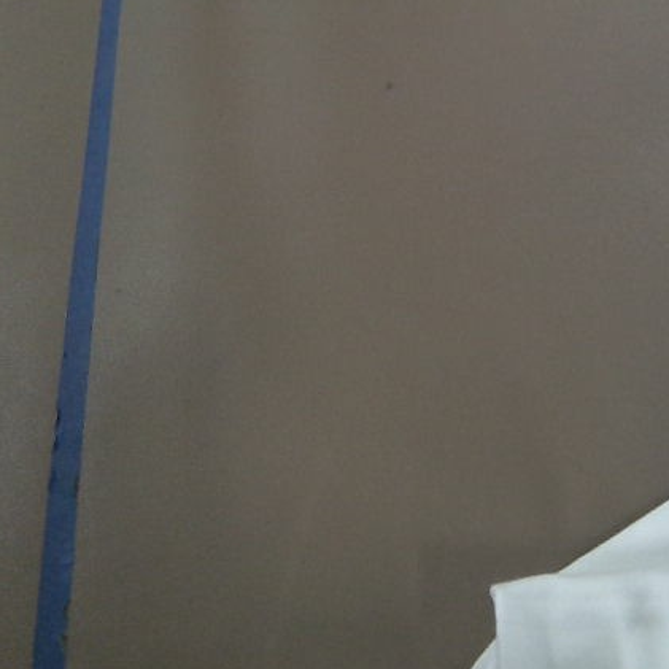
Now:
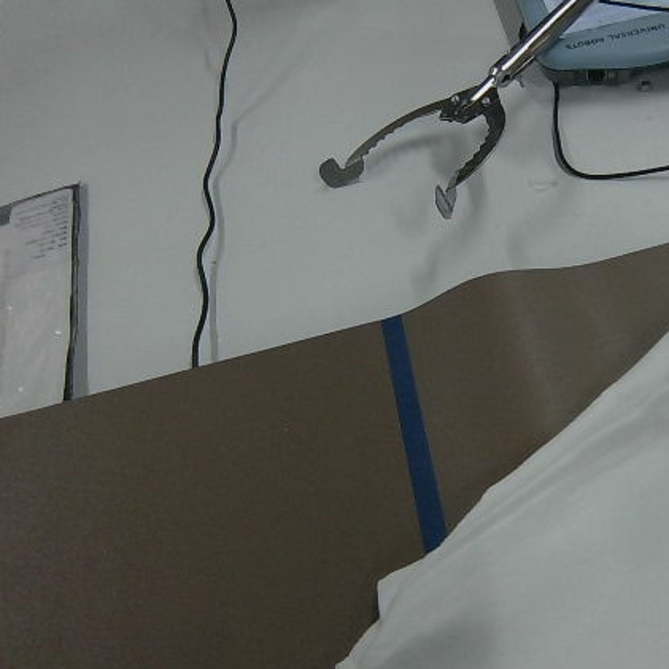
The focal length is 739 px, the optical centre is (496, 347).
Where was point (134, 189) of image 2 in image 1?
out of view
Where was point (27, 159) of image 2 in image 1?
out of view
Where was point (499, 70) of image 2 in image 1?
out of view
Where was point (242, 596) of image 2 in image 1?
out of view
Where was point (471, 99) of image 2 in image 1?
out of view
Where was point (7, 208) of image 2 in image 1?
out of view
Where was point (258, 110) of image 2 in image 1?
out of view
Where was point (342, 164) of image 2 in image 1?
out of view
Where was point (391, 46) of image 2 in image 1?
out of view
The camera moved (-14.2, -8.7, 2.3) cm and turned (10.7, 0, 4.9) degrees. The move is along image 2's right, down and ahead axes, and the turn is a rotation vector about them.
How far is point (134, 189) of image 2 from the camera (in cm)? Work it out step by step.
Match in image 1: out of view, so can't triangulate
Estimated depth ≈ 59.9 cm
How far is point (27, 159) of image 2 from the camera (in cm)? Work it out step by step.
Match in image 1: out of view, so can't triangulate
Estimated depth ≈ 64.1 cm
